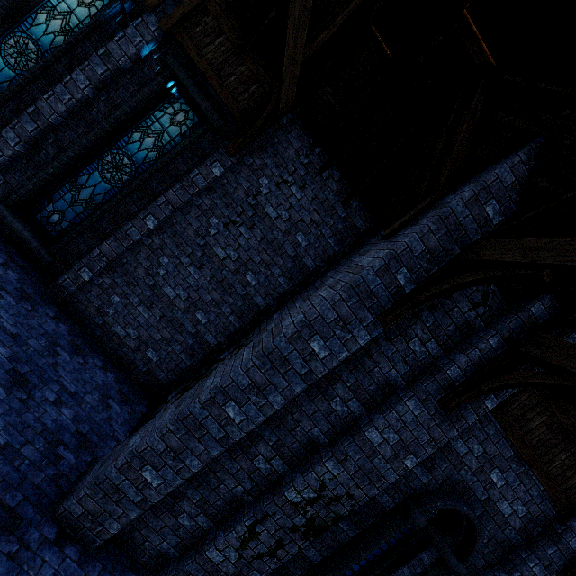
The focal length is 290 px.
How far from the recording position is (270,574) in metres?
4.76

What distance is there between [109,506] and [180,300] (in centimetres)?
404

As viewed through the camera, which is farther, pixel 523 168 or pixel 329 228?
pixel 329 228

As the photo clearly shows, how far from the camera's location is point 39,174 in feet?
21.2

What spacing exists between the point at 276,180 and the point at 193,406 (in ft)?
16.8

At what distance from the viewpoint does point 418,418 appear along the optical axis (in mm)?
4238

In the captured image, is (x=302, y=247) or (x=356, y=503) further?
(x=302, y=247)

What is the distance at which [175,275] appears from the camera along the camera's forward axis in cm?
690

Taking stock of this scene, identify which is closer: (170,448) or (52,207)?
(170,448)

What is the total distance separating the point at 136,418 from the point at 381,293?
607 cm

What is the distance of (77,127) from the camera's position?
6480 mm

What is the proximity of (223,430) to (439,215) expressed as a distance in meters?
4.17

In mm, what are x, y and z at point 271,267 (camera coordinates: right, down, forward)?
(-407, -495, 7047)

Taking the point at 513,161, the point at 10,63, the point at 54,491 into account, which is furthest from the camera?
the point at 10,63

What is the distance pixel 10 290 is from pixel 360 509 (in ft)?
25.7

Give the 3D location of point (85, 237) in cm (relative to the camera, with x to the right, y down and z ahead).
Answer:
(-481, -120, 682)

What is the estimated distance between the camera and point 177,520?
4500 mm

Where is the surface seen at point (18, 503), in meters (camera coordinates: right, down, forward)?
(-3.58, 2.86, 3.82)

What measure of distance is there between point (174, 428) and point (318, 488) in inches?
90.0

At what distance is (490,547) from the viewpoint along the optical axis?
5023 mm

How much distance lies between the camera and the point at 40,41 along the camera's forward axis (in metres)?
6.39

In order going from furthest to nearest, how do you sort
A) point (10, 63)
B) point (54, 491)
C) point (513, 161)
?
point (10, 63), point (54, 491), point (513, 161)

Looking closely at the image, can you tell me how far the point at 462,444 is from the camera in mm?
4684
